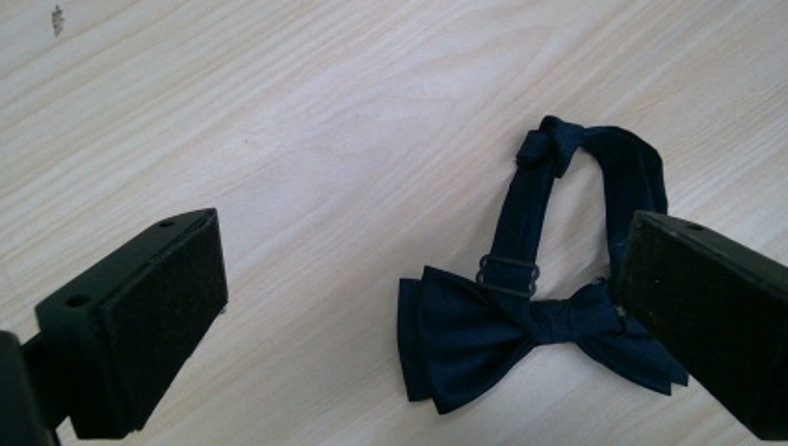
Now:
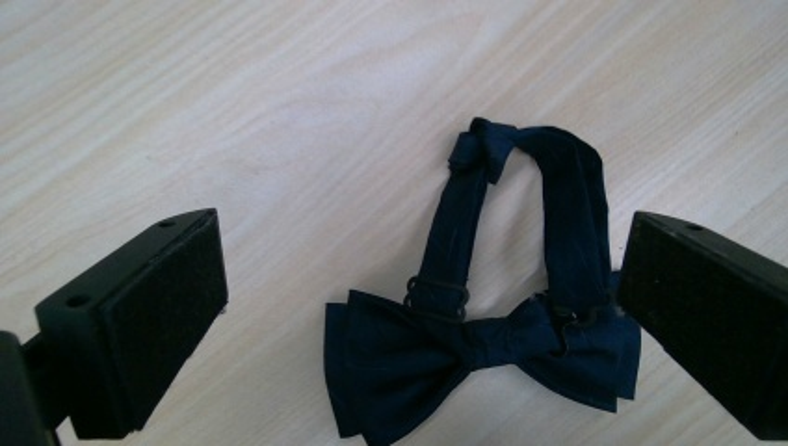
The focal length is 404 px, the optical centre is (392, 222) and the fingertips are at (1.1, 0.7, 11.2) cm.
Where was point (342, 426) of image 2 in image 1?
[412, 391]
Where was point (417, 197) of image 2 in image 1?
[486, 188]
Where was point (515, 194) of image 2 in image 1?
[577, 189]
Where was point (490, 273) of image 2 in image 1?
[551, 260]
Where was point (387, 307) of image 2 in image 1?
[459, 282]
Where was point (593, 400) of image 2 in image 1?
[650, 382]
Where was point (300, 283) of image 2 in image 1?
[376, 259]
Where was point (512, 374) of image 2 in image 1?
[573, 351]
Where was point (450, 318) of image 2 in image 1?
[521, 292]
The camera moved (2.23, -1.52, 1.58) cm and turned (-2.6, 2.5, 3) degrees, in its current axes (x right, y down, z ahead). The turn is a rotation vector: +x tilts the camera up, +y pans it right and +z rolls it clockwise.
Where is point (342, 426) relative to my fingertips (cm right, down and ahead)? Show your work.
Match in image 1: (412, 391)
Lens distortion: small
Corrected for the turn = (412, 391) rotated by (2.6, -2.5, -3) degrees = (402, 369)
Shift in x = 402 - 342 = 60 px
Pixels from centre = 402 - 392 = 10 px
Depth = (focal length * move right - pixels from centre * move ahead) / shift = (404 * 2.23 - 10 * 1.58) / 60 = (900.92 - 15.8) / 60 = 885.12 / 60 = 14.8 cm
Right of the camera = (x - centre x) * depth / focal length = (342 - 392) * 14.8 / 404 = -1.8 cm
Down from the camera = (y - centre y) * depth / focal length = (426 - 222) * 14.8 / 404 = 7.5 cm
Offset = (right, down, depth) - fingertips = (-1.8, 7.5, 14.8) - (1.1, 0.7, 11.2) = (-2.9, 6.8, 3.6) cm
Is that point where the fingertips would close? no
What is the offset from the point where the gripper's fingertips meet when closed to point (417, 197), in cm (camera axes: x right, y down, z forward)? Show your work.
Match in image 1: (486, 188)
Lens distortion: small
Corrected for the turn = (486, 188) rotated by (2.6, -2.5, -3) degrees = (466, 165)
Shift in x = 466 - 417 = 49 px
Pixels from centre = 466 - 392 = 74 px
Depth = (focal length * move right - pixels from centre * move ahead) / shift = (404 * 2.23 - 74 * 1.58) / 49 = (900.92 - 116.92) / 49 = 784 / 49 = 16.0 cm
Right of the camera = (x - centre x) * depth / focal length = (417 - 392) * 16.0 / 404 = 1.0 cm
Down from the camera = (y - centre y) * depth / focal length = (197 - 222) * 16.0 / 404 = -1.0 cm
Offset = (right, down, depth) - fingertips = (1.0, -1.0, 16.0) - (1.1, 0.7, 11.2) = (-0.1, -1.7, 4.8) cm
Is that point where the fingertips would close? no
